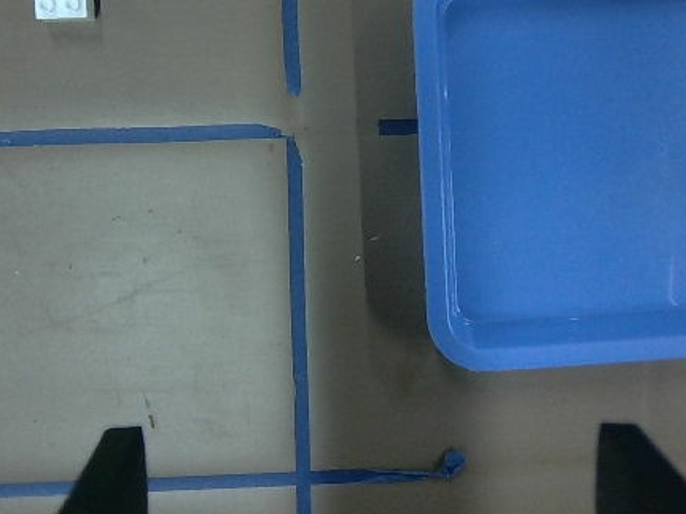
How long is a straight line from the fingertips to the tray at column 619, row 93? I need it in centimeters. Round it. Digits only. 39
